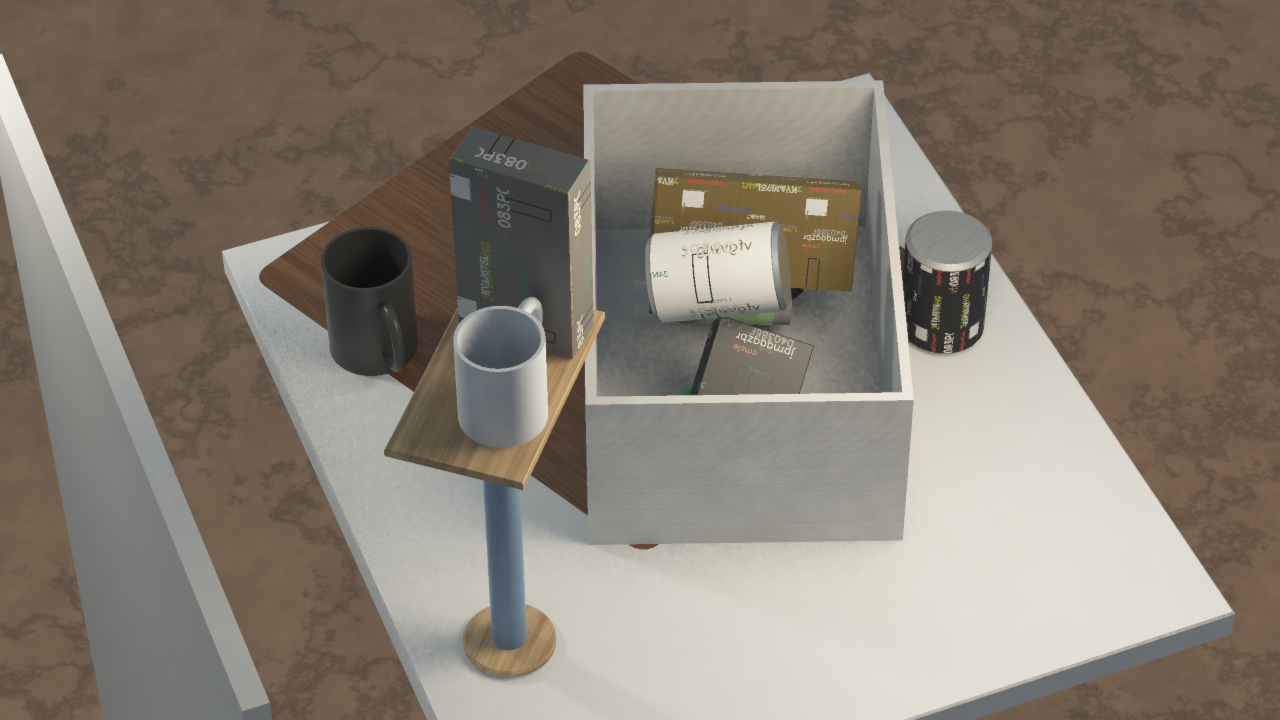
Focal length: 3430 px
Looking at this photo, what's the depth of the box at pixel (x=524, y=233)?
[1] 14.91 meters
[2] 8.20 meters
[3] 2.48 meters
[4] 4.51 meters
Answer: 3
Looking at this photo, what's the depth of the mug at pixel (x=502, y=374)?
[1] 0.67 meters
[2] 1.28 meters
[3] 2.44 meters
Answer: 3
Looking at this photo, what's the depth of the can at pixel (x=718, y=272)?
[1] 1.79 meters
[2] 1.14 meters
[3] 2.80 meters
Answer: 3
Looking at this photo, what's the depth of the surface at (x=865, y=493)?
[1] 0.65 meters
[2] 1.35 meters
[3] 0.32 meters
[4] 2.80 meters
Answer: 4
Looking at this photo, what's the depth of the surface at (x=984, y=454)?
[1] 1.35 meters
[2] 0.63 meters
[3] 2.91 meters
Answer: 3
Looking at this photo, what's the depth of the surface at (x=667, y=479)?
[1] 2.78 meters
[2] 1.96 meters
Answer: 1
